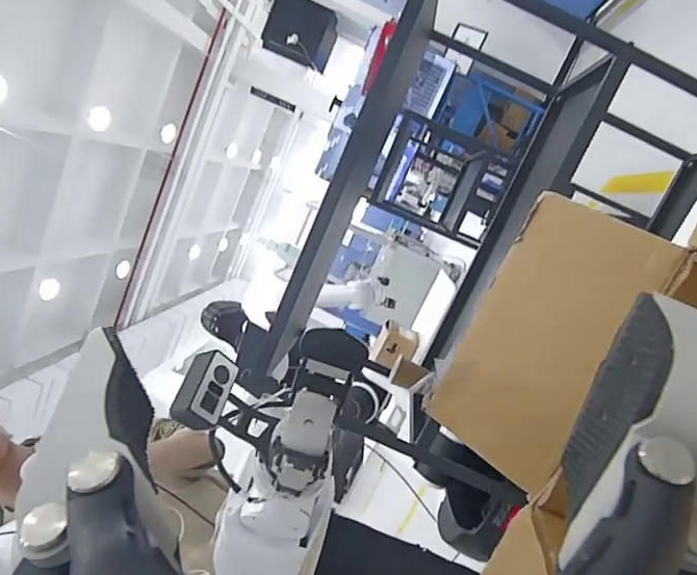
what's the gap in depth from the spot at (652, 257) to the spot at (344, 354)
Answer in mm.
94 mm

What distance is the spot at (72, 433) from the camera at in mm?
94 mm

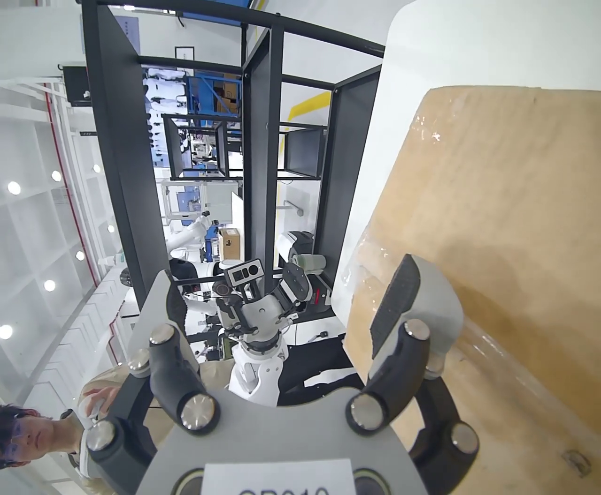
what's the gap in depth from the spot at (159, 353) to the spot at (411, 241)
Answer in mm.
77 mm

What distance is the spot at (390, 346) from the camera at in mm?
72 mm

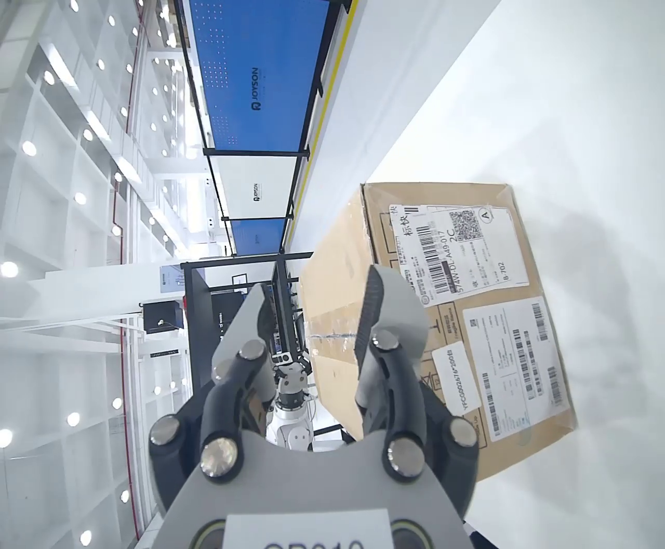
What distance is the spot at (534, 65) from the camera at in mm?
188 mm

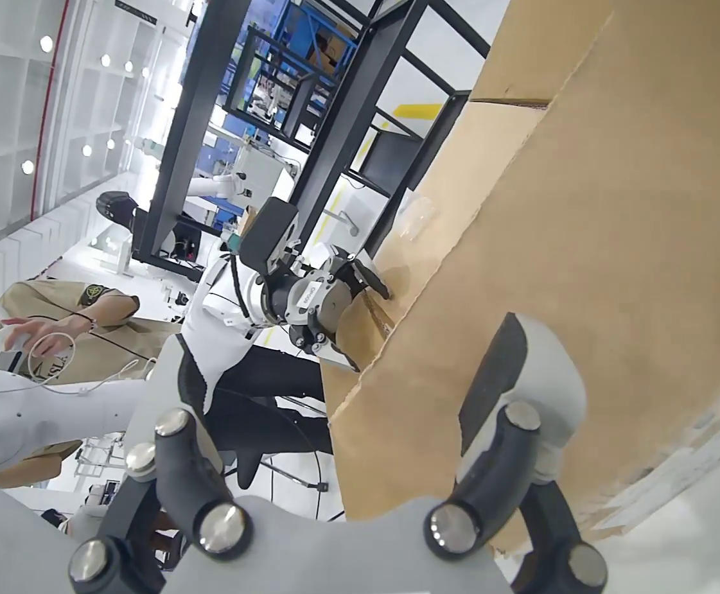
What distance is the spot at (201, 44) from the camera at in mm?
558 mm

